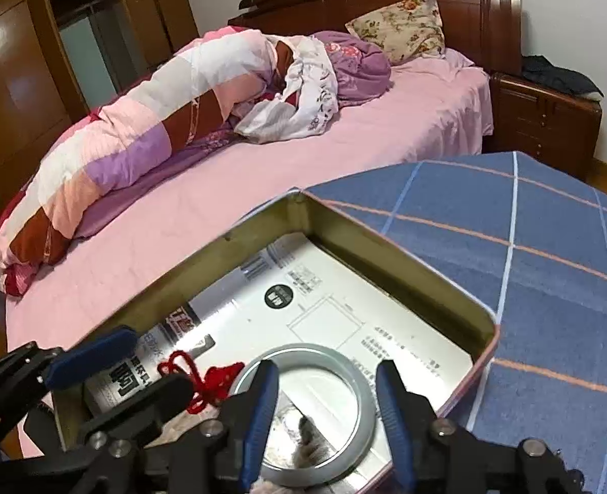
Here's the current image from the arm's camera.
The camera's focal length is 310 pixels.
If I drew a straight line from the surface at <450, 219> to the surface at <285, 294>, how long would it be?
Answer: The distance is about 5.2 inches.
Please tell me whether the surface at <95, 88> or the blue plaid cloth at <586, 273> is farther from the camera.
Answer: The surface at <95, 88> is further away.
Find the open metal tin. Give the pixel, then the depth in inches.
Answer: <434, 299>, 5.7 inches
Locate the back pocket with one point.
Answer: I can't find the back pocket in this picture.
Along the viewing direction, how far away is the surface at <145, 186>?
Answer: Looks like 29.2 inches.
